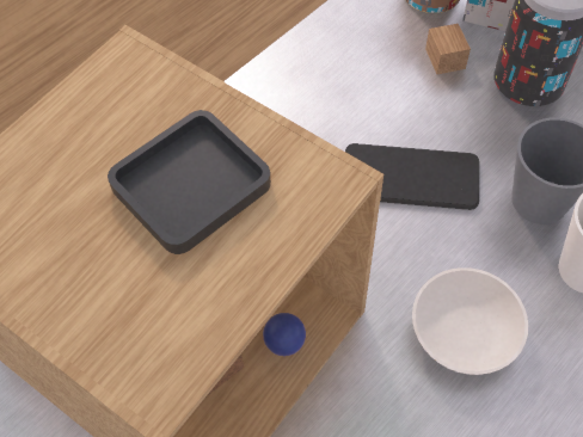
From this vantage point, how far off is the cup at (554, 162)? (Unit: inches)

33.4 in

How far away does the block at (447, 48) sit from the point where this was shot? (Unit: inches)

36.6 in

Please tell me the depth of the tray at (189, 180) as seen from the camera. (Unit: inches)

23.2 in

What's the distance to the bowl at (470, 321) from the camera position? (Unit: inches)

31.0 in

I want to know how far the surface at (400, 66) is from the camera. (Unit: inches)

37.8 in

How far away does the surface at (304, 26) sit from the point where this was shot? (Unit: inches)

39.2 in

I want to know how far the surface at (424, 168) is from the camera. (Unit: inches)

34.4 in

